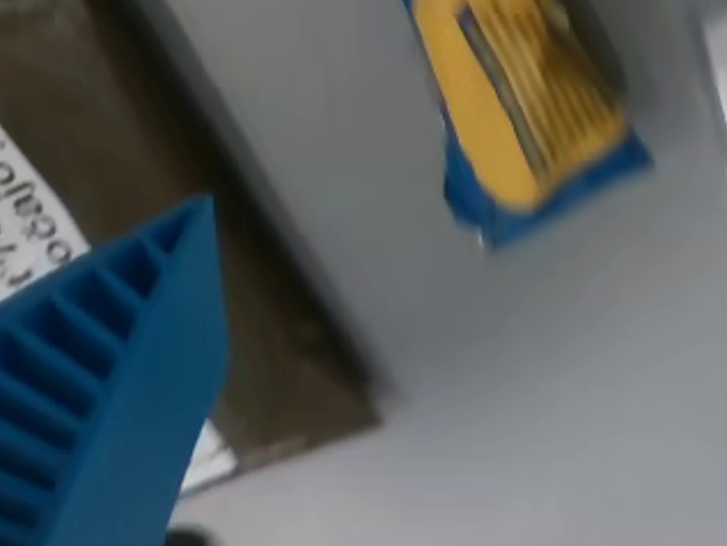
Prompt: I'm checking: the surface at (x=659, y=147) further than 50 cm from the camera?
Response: Nope.

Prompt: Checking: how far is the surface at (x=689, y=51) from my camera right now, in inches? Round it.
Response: Approx. 11 in.

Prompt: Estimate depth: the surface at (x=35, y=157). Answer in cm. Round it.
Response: Approx. 30 cm.

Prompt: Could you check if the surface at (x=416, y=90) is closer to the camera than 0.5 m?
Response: Yep.

